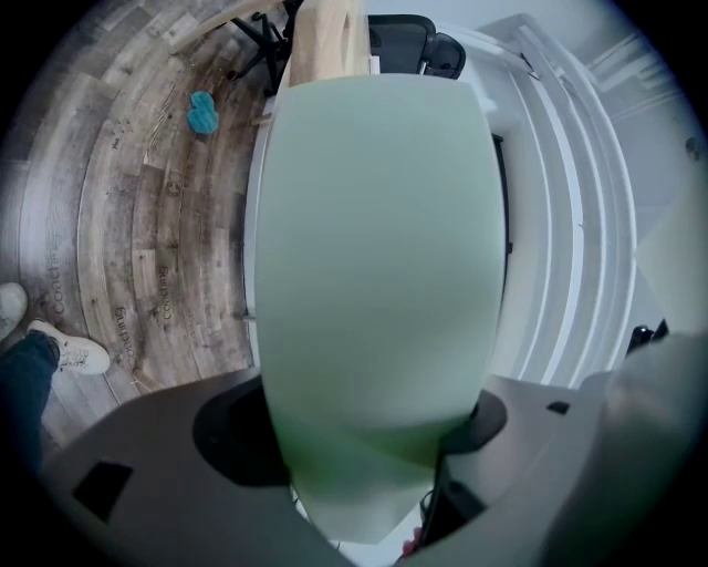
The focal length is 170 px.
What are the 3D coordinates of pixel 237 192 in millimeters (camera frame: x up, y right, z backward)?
(479, -613, -706)

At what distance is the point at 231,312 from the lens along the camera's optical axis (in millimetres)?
779

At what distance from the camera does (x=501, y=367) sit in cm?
87.8

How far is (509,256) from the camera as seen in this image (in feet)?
3.021

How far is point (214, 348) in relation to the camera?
0.673 m

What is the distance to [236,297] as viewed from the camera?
79.4 cm

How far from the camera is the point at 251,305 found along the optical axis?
2.783 ft

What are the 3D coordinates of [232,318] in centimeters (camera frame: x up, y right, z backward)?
(-19.0, -66.1, -78.4)

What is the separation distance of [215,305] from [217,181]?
609mm

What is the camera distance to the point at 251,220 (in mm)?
781

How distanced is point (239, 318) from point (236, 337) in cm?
11.0

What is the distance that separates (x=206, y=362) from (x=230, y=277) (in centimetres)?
45.7

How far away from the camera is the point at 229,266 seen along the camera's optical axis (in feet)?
2.441

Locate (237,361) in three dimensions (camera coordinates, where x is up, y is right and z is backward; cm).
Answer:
(-45.0, -67.5, -79.7)

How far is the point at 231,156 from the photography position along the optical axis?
2.048ft
